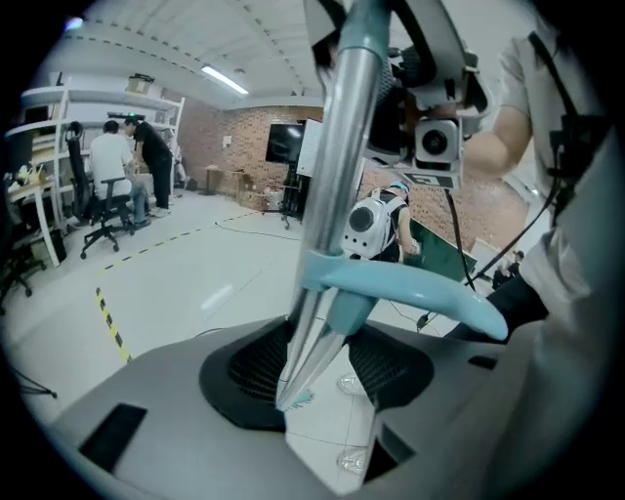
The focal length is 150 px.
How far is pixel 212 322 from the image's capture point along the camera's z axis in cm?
62.4

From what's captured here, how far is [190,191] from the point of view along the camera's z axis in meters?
3.390

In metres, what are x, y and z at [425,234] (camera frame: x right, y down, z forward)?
(1.277, -0.139, 1.456)

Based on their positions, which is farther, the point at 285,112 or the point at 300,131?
the point at 285,112

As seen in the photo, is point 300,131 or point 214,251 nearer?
point 214,251

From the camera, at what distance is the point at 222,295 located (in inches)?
31.84

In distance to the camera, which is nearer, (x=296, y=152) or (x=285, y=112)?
(x=296, y=152)

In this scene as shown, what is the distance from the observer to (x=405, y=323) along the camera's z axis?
944 mm

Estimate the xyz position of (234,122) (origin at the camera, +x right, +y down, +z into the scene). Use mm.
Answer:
(-2065, -3237, 2847)

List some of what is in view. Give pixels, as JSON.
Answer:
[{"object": "curved light-blue fitting", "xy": [415, 290]}, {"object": "silver metal pole", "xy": [336, 165]}]

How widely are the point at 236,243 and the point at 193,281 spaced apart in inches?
26.69

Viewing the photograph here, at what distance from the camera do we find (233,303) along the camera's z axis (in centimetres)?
78.6

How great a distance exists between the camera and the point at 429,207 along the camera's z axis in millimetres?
2588

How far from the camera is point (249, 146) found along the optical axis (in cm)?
302.8

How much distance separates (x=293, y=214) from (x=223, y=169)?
2.571 meters

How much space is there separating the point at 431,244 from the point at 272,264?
1.683 m

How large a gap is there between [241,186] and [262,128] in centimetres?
148.8

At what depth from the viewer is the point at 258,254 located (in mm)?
1362
